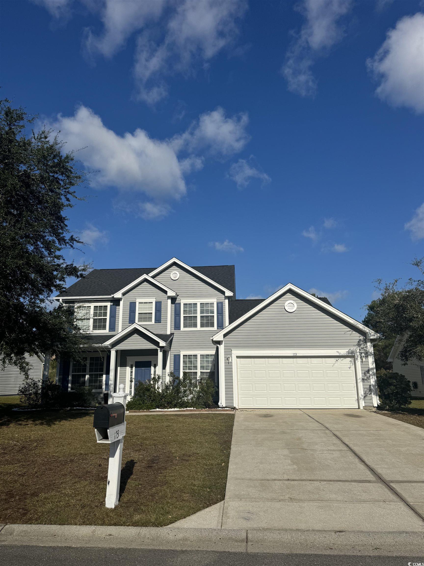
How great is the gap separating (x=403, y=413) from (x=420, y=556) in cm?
1310

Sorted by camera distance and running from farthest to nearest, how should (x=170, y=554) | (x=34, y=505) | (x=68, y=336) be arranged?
(x=68, y=336), (x=34, y=505), (x=170, y=554)

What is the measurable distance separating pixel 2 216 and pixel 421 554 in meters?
12.2

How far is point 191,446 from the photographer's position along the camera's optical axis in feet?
30.9

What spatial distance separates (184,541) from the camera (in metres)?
4.63

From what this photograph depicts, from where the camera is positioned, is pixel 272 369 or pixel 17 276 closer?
pixel 17 276

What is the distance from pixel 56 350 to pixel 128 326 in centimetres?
548

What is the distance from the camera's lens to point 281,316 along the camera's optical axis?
18328mm

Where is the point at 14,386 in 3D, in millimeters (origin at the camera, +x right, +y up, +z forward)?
(-16286, -8512, 31375)

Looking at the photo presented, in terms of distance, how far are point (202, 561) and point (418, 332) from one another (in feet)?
47.1

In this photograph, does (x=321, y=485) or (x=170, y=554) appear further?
(x=321, y=485)

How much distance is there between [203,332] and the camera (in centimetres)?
2133

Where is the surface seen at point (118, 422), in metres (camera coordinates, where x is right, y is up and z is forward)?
(-1.37, -2.05, 5.60)

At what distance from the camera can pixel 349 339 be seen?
17734 millimetres

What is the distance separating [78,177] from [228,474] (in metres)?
11.7

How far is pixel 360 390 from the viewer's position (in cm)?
1712

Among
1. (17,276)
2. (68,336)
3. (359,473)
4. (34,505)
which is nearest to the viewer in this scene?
(34,505)

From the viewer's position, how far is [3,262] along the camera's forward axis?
10586 millimetres

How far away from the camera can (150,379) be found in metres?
18.8

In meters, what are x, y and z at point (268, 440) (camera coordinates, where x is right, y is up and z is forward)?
(1.50, -4.20, 10.16)

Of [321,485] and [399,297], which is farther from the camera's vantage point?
[399,297]

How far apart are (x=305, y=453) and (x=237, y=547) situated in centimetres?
467

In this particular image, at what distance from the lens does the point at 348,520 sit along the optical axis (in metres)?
5.06
